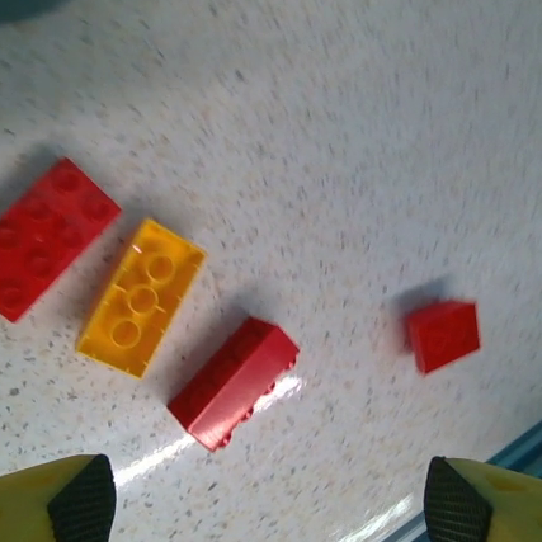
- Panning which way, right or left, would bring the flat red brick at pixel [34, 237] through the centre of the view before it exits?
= left
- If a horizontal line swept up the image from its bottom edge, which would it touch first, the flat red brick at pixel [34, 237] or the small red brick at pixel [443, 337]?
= the small red brick
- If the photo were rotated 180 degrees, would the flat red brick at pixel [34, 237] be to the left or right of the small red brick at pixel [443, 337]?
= right
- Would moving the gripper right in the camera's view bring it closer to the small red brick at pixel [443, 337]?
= yes
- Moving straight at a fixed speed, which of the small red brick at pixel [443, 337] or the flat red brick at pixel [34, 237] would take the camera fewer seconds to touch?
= the flat red brick
